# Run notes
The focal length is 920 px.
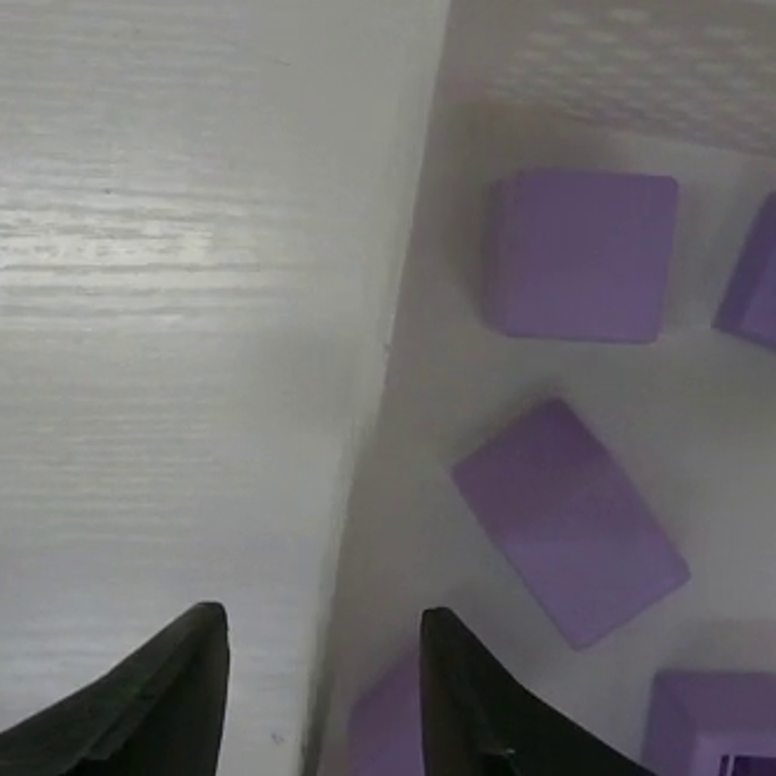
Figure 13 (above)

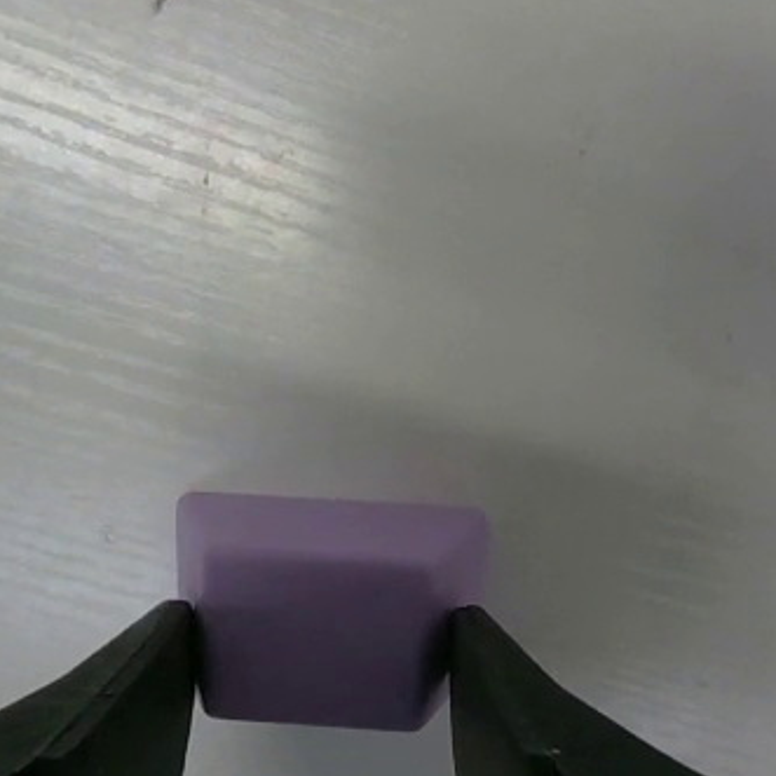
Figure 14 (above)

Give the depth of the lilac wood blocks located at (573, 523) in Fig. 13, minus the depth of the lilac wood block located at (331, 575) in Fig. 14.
2.2 inches.
